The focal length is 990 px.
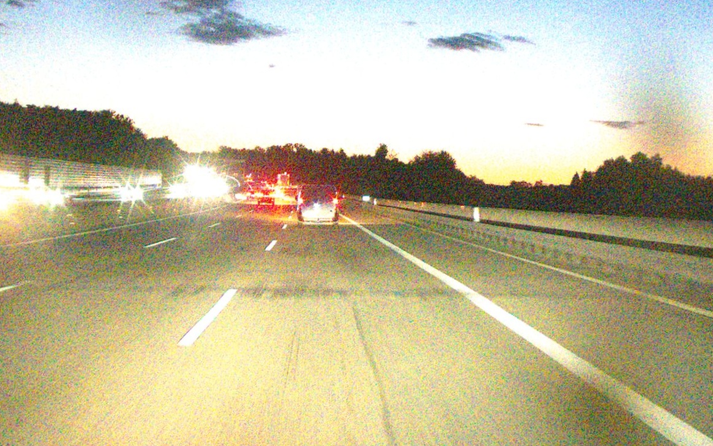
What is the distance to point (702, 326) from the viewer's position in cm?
1257

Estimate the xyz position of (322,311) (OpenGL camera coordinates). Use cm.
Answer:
(-46, -116, -1360)

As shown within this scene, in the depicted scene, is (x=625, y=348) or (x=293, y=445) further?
(x=625, y=348)

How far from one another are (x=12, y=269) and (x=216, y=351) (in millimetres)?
10866

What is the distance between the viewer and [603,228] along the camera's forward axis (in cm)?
2481

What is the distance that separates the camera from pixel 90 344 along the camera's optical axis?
10.2 metres

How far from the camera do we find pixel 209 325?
11.9m

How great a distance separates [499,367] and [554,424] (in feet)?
7.64

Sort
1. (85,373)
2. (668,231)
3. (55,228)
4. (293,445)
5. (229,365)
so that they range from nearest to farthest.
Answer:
(293,445)
(85,373)
(229,365)
(668,231)
(55,228)

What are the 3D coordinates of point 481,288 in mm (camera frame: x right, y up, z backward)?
(2211, -1091, -17495)

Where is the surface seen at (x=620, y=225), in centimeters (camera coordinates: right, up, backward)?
(622, -4, -2341)

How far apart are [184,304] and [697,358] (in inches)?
277

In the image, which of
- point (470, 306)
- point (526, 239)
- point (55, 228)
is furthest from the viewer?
point (55, 228)

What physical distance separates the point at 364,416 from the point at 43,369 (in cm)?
327

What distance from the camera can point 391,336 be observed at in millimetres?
11197

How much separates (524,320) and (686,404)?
5.37 metres

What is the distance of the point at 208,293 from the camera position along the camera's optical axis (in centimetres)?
1561

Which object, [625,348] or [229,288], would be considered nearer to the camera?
[625,348]

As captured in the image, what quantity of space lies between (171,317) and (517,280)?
8560mm

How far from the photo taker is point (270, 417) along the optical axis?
23.0 feet

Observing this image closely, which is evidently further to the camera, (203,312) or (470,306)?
(470,306)

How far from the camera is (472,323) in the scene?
12605mm

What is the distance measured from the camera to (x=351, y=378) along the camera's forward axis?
870 cm
